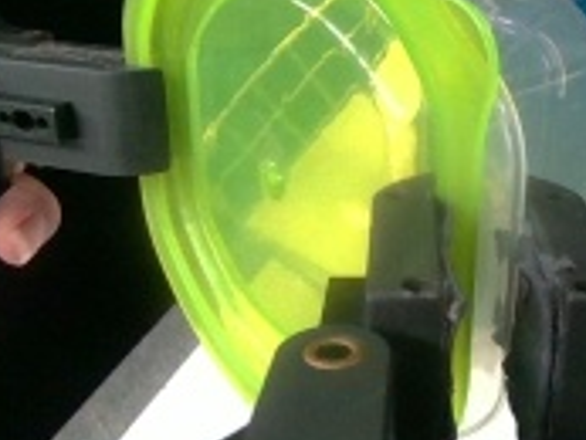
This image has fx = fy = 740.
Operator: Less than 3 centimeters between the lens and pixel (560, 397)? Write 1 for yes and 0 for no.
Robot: 0
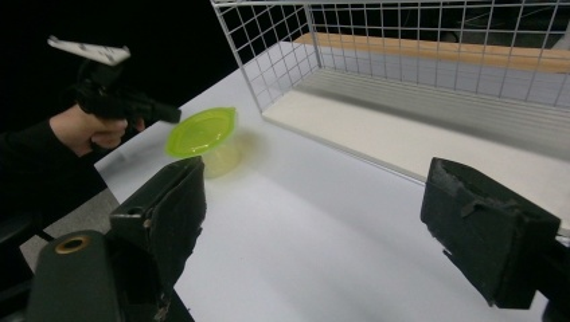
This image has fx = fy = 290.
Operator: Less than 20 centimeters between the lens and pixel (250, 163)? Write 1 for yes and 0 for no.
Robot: 0
